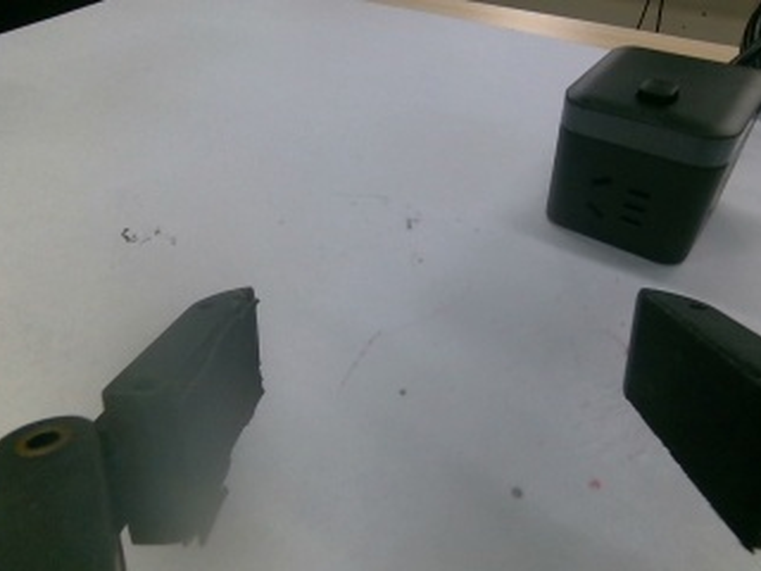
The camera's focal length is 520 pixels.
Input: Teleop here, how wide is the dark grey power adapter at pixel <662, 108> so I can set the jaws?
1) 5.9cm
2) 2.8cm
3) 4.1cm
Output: 1) 5.9cm
